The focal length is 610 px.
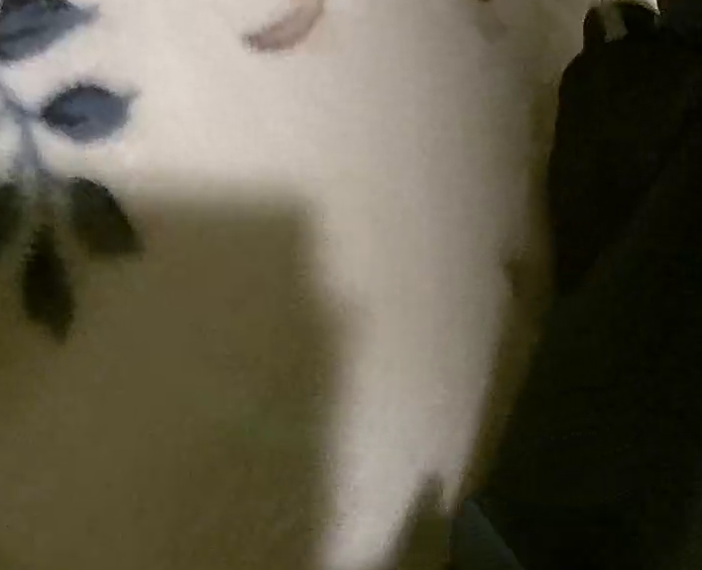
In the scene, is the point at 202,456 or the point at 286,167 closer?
the point at 202,456

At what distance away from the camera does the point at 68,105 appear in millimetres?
99

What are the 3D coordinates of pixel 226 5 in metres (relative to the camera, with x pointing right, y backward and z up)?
(-0.025, -0.123, 0.062)

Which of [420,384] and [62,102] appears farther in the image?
[420,384]

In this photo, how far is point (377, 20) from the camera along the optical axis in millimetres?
147

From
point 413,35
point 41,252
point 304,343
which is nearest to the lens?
point 41,252

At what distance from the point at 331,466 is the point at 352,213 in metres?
0.052

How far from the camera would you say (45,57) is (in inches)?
3.84

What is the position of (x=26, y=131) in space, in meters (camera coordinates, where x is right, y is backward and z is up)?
(-0.055, -0.093, 0.028)

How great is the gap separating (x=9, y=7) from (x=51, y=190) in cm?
4.1

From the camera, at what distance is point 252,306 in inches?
4.35

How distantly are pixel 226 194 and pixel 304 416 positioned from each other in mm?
44

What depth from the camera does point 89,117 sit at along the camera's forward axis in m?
0.100

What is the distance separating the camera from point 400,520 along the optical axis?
0.120 metres

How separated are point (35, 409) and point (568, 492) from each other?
0.105 m

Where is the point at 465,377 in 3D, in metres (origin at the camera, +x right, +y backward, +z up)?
(0.027, -0.138, -0.021)

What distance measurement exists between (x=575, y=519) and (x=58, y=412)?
0.330 feet

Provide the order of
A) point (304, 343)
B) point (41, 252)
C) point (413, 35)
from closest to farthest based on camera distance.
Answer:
point (41, 252) < point (304, 343) < point (413, 35)

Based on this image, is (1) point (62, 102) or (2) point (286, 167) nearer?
(1) point (62, 102)

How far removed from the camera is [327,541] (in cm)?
11.0

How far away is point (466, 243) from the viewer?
0.146m

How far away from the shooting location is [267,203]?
0.384 feet

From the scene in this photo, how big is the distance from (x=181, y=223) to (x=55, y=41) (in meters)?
0.044
